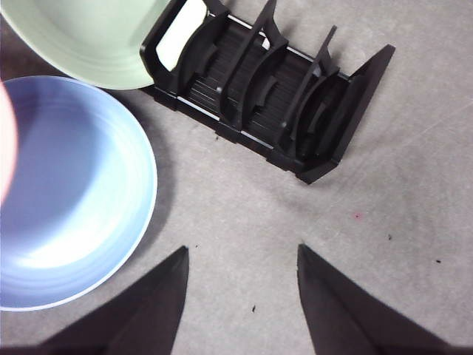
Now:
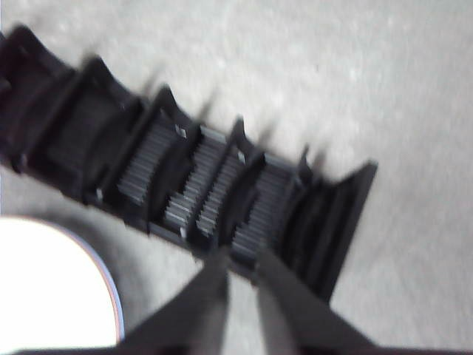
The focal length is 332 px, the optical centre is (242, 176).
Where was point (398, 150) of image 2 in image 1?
[405, 57]
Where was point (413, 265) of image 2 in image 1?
[407, 154]
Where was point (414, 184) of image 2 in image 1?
[416, 88]
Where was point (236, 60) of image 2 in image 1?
out of view
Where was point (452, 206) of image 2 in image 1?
[446, 109]
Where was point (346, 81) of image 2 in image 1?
out of view
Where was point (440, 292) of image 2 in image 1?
[428, 178]
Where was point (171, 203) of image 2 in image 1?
[197, 81]
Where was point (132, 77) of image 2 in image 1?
out of view
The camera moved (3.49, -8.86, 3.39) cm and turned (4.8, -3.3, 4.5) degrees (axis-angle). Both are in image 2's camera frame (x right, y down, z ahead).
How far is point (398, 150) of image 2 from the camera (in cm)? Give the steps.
In image 1: (405, 57)
Lens distortion: small
Without the rotation = (405, 57) rotated by (-4.8, 3.3, -4.5) degrees = (416, 72)
Disparity in y = 72 − 150 = -78 px
Pixels from centre = 72 − 176 = -104 px
Depth = (focal length × move down − pixels from centre × move ahead) / disparity = (332 × (-8.86) − (-104) × 3.39) / (-78) = (-2941.52 − (-352.56)) / (-78) = -2588.96 / (-78) = 33.2 cm
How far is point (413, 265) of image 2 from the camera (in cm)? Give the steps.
In image 1: (407, 154)
Lens distortion: small
Without the rotation = (407, 154) rotated by (-4.8, 3.3, -4.5) degrees = (430, 168)
Disparity in y = 168 − 265 = -97 px
Pixels from centre = 168 − 176 = -8 px
Depth = (focal length × move down − pixels from centre × move ahead) / disparity = (332 × (-8.86) − (-8) × 3.39) / (-97) = (-2941.52 − (-27.12)) / (-97) = -2914.4 / (-97) = 30.0 cm
